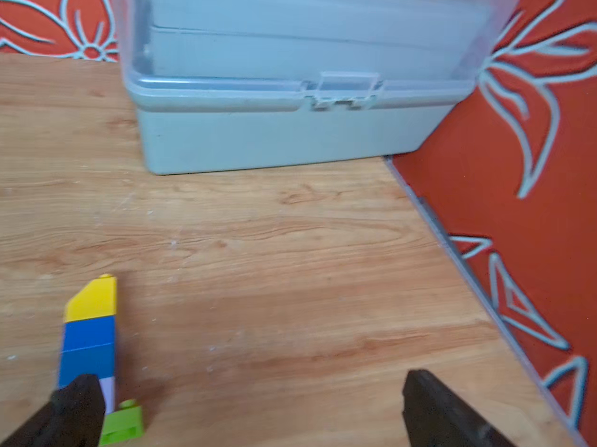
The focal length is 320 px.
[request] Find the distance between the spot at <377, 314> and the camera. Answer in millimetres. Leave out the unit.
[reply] 330
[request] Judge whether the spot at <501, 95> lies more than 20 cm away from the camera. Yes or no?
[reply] yes
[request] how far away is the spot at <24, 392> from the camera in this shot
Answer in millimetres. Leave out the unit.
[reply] 195
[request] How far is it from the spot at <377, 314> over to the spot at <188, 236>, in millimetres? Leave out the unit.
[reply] 200
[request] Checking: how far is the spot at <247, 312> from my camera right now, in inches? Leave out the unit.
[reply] 11.2
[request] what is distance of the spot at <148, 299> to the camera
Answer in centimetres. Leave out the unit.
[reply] 25.9
